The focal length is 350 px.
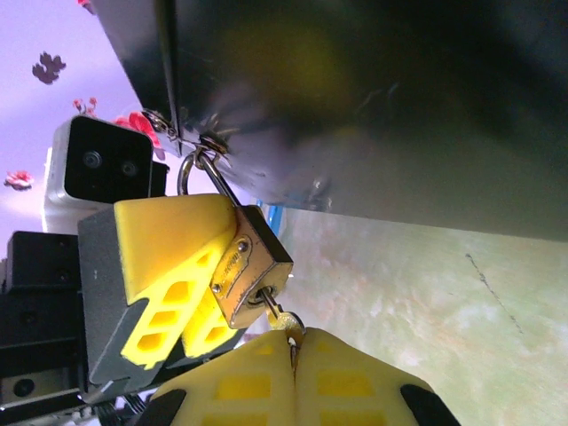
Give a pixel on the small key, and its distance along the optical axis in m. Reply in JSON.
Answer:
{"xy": [286, 319], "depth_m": 0.093}

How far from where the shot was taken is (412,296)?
17.8 centimetres

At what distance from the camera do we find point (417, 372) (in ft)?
0.55

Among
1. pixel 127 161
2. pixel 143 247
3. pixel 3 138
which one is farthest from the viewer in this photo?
pixel 3 138

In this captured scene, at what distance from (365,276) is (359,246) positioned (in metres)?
0.02

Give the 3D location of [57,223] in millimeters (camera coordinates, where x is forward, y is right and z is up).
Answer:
(162, -108, -5)

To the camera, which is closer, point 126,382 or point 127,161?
point 126,382

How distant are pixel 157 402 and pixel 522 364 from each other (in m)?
0.12

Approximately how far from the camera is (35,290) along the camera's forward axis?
129mm

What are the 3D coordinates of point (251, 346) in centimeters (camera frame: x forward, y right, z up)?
(8.1, -0.8, -3.1)

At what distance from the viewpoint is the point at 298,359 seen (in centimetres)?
7.4

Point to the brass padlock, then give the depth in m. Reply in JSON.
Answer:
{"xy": [248, 266], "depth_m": 0.100}

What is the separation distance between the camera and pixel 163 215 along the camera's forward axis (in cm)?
10.7

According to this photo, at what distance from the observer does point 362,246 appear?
0.771 feet

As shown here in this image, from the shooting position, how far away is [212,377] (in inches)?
2.69

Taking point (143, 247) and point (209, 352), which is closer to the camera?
point (143, 247)

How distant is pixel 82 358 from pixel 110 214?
0.199ft

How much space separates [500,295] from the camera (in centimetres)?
13.1

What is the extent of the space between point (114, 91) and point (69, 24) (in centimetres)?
13.6
